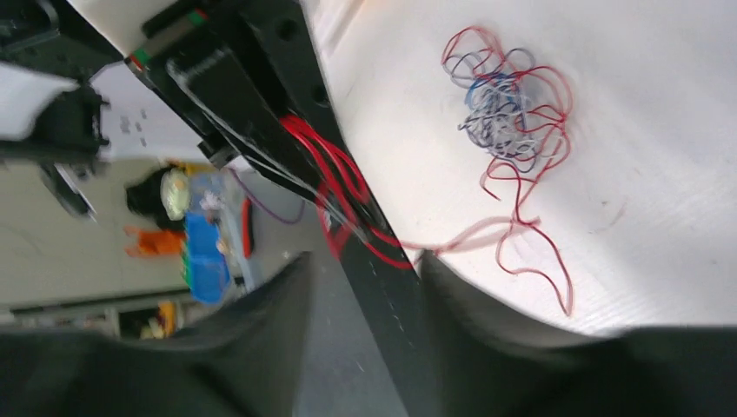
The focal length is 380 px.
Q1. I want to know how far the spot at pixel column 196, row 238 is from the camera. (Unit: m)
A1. 1.37 meters

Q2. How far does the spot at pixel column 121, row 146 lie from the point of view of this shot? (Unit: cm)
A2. 43 centimeters

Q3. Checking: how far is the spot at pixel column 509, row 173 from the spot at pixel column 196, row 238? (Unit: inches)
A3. 49 inches

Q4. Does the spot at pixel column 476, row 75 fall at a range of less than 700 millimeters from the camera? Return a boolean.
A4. true

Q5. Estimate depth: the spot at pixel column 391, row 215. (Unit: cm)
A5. 54 centimeters

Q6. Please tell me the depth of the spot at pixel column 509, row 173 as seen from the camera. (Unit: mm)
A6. 404 millimeters

